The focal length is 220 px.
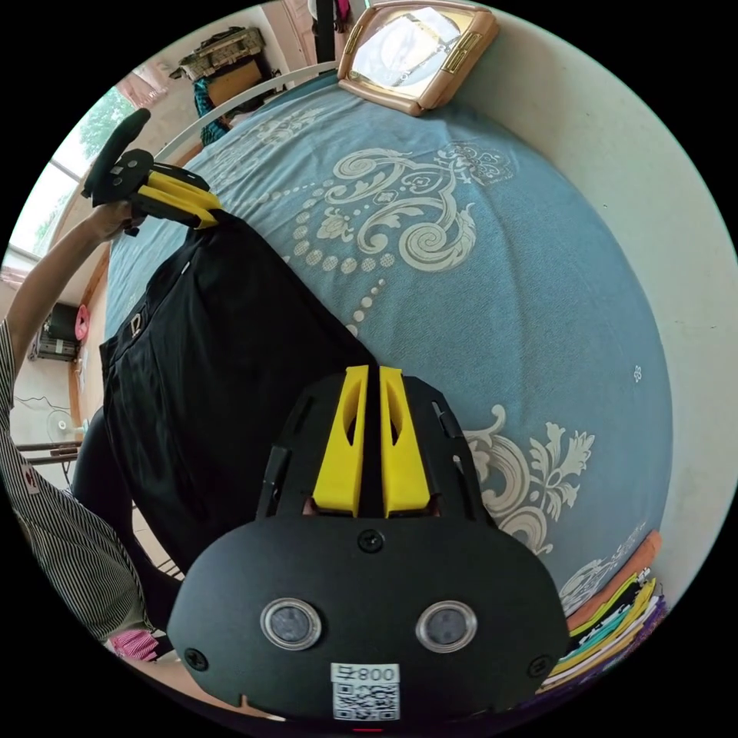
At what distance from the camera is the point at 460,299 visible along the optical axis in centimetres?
21.2

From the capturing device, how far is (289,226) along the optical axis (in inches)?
9.39

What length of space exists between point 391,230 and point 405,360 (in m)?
0.159

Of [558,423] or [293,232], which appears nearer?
[558,423]

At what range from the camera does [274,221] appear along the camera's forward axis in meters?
0.242

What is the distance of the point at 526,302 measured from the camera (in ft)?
0.666

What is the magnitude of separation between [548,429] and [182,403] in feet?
1.528

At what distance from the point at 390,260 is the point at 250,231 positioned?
187 mm

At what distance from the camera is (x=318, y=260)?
23.1cm

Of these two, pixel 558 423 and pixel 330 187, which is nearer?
pixel 558 423

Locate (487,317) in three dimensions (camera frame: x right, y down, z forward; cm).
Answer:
(12.3, -6.2, 20.8)

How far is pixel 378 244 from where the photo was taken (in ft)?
0.737

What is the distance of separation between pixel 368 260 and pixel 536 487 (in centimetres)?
33.3

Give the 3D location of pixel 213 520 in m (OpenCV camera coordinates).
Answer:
(-0.219, 0.198, 0.207)

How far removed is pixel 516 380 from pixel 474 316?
0.083 m

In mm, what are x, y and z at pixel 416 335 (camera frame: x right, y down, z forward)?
(45, -41, 216)

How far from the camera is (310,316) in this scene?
0.215 meters

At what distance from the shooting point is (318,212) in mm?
235

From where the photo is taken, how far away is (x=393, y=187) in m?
0.226

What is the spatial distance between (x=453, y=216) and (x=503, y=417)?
24.6cm
